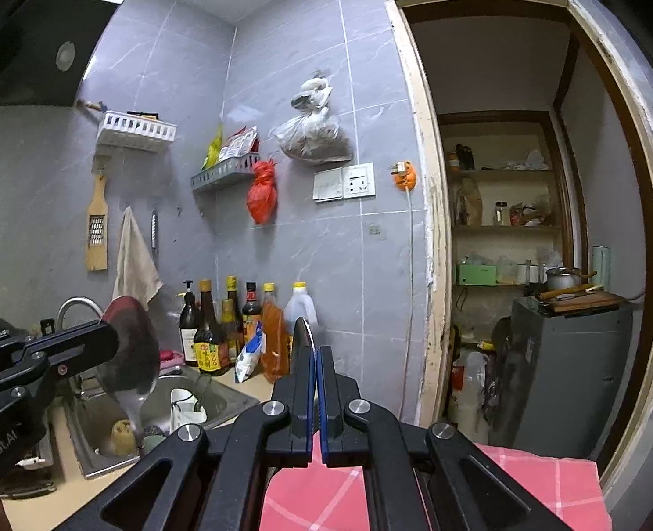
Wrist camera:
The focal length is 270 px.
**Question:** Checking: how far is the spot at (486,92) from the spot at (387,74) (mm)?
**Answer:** 1439 mm.

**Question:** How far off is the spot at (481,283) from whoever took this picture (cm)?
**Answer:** 145.9 cm.

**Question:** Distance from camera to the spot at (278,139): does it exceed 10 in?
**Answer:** Yes.

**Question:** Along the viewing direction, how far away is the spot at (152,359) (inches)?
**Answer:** 4.6 in.

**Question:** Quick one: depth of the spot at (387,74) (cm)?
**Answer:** 58.4 cm.

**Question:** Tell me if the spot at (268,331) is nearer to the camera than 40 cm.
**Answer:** No.

